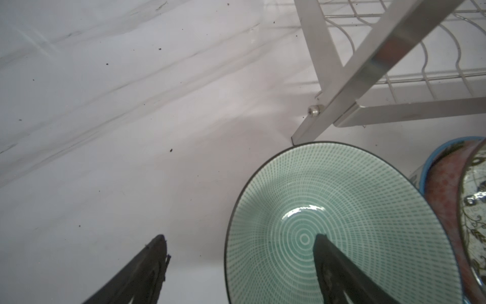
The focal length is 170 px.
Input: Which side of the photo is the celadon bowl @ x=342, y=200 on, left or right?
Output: right
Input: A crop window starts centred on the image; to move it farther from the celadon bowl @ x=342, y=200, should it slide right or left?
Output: left
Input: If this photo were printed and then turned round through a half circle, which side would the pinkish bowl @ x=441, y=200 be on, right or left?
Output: left
